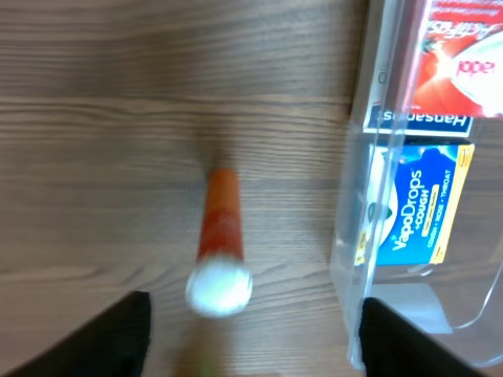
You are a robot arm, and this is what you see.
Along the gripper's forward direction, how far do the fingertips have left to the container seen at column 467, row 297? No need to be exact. 8 inches
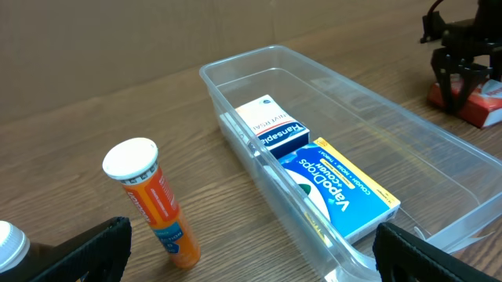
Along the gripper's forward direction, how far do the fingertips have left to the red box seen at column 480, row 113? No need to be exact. 9 inches
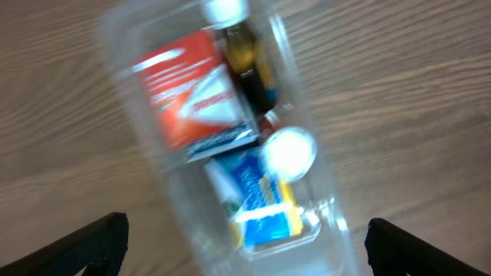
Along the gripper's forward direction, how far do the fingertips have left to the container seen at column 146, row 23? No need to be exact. 9 inches
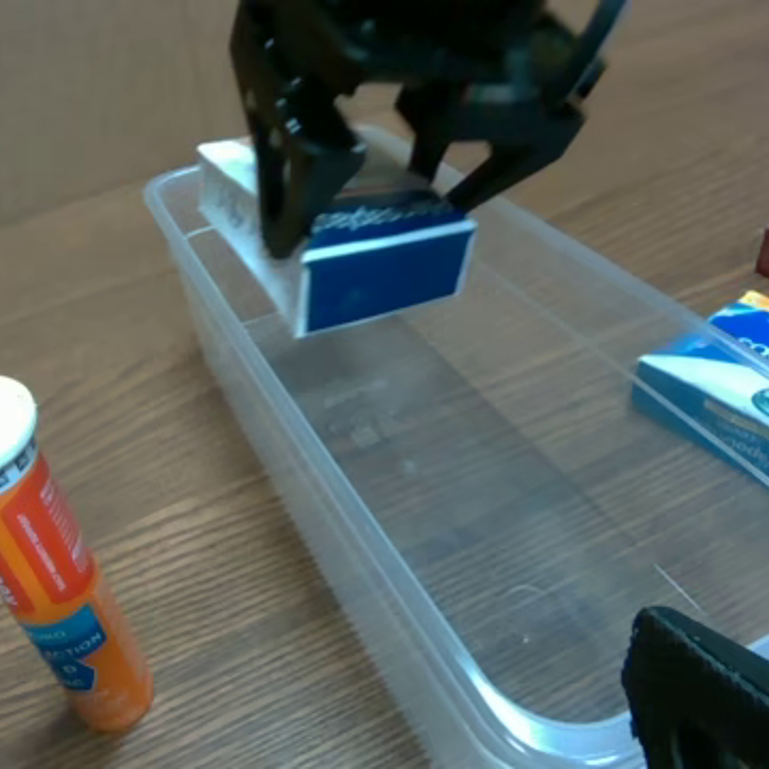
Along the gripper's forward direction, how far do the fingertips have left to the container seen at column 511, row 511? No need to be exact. 7 inches
